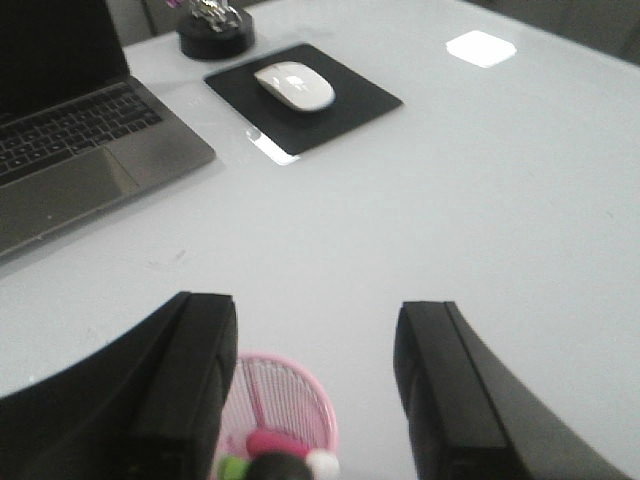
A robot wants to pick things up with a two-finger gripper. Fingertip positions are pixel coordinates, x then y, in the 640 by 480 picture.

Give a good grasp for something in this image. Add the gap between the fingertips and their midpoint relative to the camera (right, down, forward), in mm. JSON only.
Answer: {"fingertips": [[263, 101], [335, 94]], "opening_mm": 86, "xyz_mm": [-25, -142, 583]}

